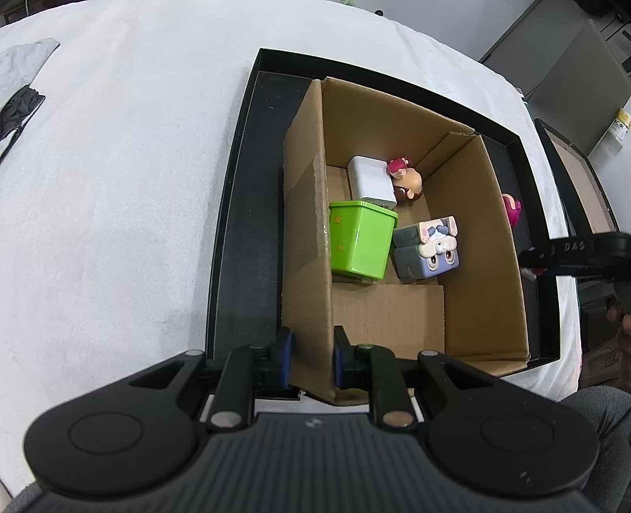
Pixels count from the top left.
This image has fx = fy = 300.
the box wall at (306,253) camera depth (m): 0.156
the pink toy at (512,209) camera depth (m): 0.298
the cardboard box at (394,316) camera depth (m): 0.237
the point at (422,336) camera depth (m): 0.241
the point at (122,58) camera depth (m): 0.262
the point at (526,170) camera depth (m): 0.354
